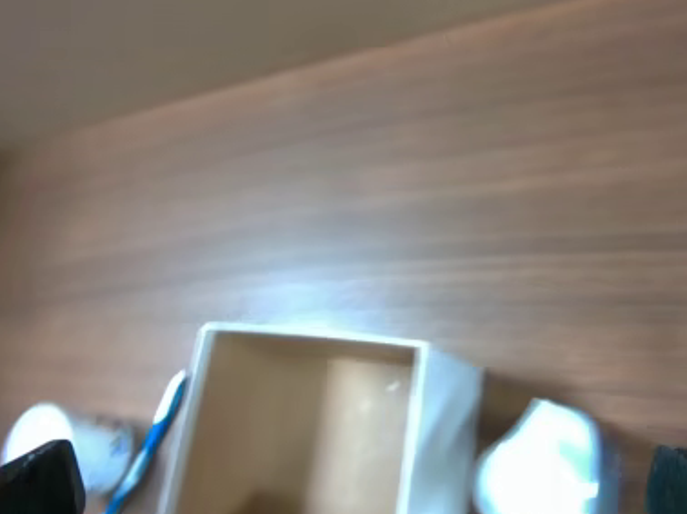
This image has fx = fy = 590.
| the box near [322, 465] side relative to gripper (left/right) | left |
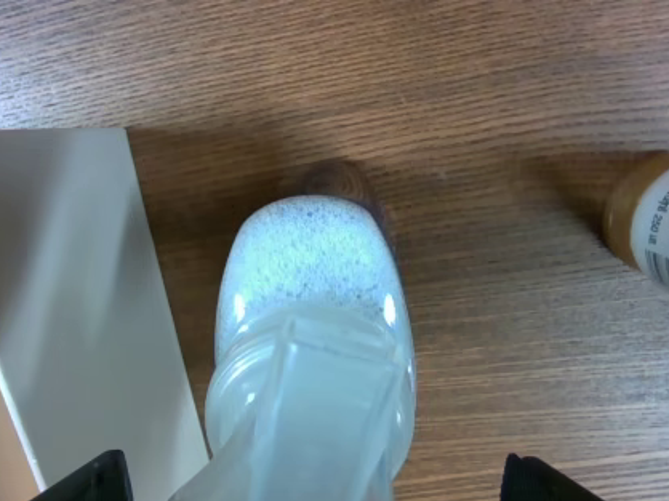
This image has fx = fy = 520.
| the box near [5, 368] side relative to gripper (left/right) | left |
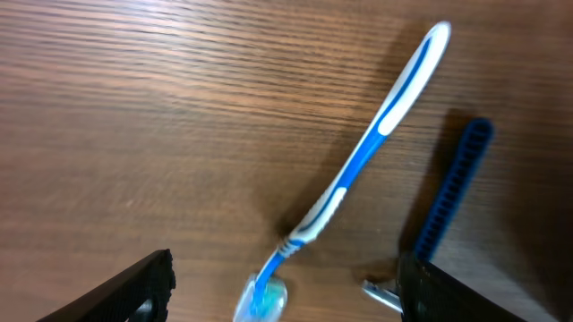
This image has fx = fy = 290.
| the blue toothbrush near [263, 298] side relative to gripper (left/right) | left |
